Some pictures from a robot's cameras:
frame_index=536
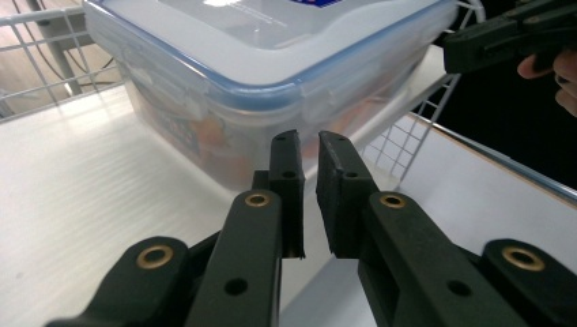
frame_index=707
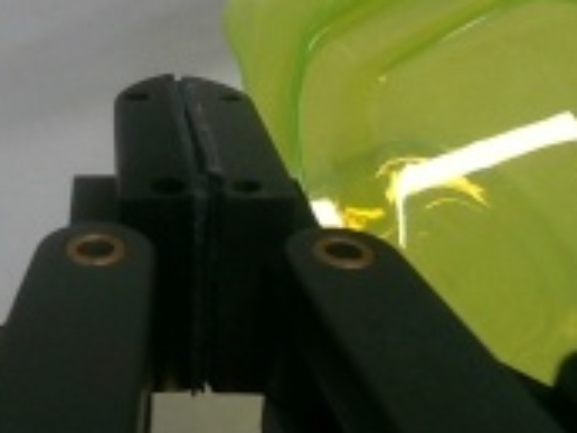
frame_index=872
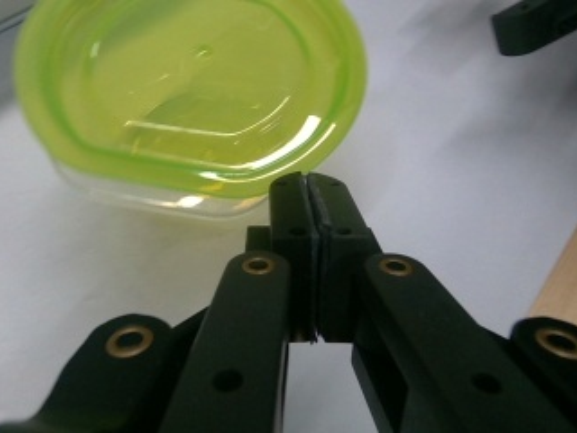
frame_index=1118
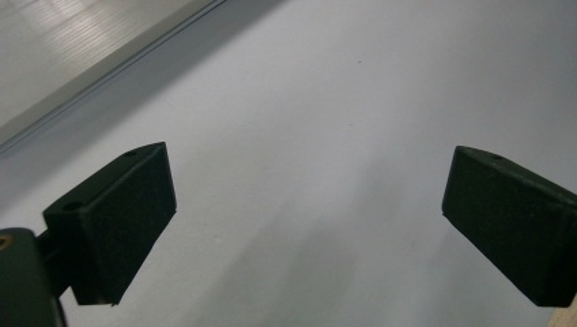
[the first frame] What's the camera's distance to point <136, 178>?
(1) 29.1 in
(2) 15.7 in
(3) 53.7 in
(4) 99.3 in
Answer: (2)
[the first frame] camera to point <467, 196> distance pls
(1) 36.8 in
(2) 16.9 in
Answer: (2)
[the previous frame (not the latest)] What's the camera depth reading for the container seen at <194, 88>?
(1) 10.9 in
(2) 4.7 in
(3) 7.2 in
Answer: (3)
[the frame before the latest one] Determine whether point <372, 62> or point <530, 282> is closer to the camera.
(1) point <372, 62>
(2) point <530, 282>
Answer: (2)
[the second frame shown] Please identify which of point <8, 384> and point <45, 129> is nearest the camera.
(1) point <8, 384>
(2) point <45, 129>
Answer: (1)
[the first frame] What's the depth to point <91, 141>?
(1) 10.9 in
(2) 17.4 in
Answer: (2)
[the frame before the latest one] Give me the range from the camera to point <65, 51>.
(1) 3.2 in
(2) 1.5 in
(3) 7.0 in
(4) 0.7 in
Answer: (3)
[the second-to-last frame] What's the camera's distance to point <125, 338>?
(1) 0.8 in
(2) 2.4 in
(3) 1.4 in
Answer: (2)
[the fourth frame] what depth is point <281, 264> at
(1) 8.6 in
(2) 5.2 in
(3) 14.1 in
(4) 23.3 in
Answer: (2)
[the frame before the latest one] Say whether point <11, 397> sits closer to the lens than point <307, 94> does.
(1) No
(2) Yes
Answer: (2)
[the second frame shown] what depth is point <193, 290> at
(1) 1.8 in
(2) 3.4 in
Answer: (2)
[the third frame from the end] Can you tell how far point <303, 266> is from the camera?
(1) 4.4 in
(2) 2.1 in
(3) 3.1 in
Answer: (3)
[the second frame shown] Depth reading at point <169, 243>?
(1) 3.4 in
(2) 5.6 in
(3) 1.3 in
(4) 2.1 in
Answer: (1)
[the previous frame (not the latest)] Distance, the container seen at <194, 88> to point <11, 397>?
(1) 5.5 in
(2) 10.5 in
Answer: (1)
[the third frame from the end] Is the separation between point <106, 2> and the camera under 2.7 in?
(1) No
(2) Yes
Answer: (1)
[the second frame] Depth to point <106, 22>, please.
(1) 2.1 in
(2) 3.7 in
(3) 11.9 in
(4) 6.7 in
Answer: (4)
